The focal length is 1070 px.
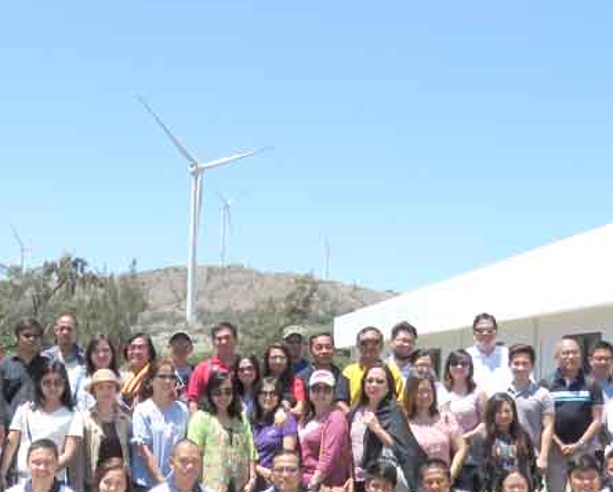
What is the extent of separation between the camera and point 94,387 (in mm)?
7044

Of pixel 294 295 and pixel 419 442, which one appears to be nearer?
pixel 419 442

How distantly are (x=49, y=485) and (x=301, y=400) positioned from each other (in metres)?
2.00

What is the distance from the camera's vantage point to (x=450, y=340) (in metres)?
28.7

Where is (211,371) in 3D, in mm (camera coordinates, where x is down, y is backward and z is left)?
(852, -7260, 645)

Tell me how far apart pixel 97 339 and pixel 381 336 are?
206 centimetres

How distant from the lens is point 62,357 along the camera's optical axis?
7812 millimetres

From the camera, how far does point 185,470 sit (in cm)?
628

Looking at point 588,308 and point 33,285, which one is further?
point 33,285

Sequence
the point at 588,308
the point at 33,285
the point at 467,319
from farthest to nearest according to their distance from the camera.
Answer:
the point at 33,285
the point at 467,319
the point at 588,308

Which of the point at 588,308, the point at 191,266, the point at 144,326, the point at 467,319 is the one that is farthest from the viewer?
the point at 144,326

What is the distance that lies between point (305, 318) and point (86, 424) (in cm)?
4859

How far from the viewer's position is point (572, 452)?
25.4 feet

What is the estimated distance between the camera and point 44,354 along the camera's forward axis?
24.9ft

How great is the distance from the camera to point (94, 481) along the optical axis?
6706 mm

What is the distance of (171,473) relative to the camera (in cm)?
671

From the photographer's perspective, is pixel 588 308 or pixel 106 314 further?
pixel 106 314

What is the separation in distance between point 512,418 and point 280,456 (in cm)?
171

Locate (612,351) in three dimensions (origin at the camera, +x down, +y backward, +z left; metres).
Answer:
(0.83, -8.41, -2.40)

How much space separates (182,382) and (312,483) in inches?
62.0

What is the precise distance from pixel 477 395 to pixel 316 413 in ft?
3.79

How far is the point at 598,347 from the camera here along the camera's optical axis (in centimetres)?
817

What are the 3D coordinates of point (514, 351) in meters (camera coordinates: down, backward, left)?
(0.77, -7.78, -1.51)
